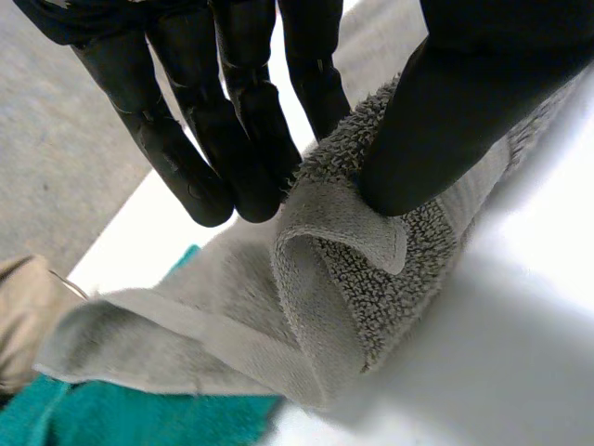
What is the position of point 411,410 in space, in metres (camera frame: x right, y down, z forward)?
(0.044, 0.072, 0.141)

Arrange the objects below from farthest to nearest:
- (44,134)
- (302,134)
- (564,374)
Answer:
1. (44,134)
2. (302,134)
3. (564,374)

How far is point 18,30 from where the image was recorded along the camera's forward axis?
1.520 feet

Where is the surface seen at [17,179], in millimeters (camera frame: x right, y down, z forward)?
(-391, -65, 503)

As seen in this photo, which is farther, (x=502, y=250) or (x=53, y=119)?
(x=53, y=119)

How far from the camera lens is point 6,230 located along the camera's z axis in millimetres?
513

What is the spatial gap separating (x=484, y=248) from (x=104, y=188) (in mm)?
565

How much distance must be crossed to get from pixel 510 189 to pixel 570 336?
0.070 m

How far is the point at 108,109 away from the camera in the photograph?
1.778 feet

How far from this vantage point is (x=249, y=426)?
0.538ft

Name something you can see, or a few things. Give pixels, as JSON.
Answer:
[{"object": "green cloth", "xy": [121, 414]}, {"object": "towel", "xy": [372, 288]}]

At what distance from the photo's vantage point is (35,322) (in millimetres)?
284

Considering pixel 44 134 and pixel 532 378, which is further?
pixel 44 134

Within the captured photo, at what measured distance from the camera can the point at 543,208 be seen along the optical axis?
0.157 m

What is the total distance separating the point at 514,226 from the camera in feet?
0.521

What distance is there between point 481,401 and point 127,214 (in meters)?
0.534

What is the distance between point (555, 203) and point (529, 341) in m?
0.062

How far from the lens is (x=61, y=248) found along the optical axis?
1.828ft
